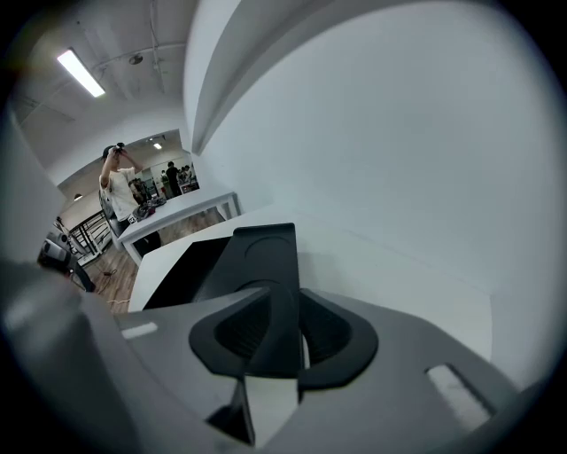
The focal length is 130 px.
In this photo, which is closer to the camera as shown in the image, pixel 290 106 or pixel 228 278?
pixel 228 278

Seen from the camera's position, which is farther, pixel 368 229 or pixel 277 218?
pixel 277 218

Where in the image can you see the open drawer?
(182, 271)

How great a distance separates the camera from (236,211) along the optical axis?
1142 mm

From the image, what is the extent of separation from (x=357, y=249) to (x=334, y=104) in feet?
1.116

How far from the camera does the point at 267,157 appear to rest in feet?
1.747

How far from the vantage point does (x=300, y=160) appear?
1.301 feet

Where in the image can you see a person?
[116,191]

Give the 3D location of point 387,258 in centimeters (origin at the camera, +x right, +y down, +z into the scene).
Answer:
(22.0, 7.4, 24.4)

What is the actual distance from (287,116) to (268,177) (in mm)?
268

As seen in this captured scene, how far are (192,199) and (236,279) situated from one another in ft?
3.776

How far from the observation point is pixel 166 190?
330.0 cm

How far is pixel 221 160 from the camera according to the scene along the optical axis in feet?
3.524

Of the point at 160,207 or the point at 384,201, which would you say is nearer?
the point at 384,201

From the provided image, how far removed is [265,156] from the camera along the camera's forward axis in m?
0.539

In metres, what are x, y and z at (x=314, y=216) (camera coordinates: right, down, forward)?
(0.099, -0.024, 0.440)

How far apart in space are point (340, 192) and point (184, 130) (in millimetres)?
3641

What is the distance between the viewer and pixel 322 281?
232 mm

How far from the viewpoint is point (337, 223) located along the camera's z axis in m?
0.375
